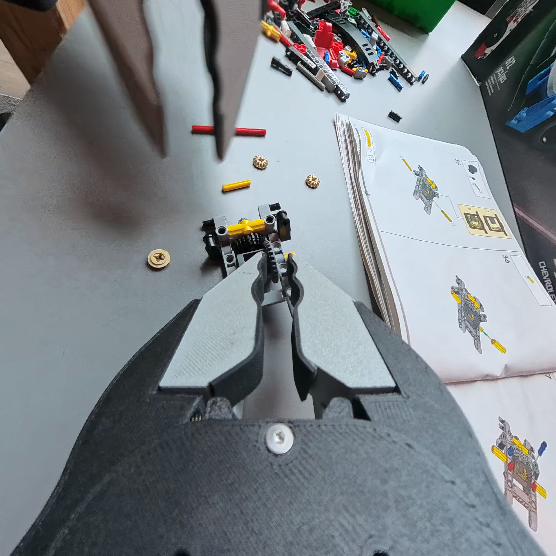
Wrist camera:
please estimate depth for point x=391, y=54
Tell me briefly.
Maybe 316 mm.
please estimate depth for point x=64, y=256
Tell me briefly.
Maybe 136 mm.
please estimate depth for point x=477, y=103
Tell me briefly.
Maybe 355 mm.
please estimate depth for point x=49, y=316
Tell me briefly.
Maybe 125 mm.
please estimate depth for point x=394, y=288
Tell me briefly.
Maybe 172 mm.
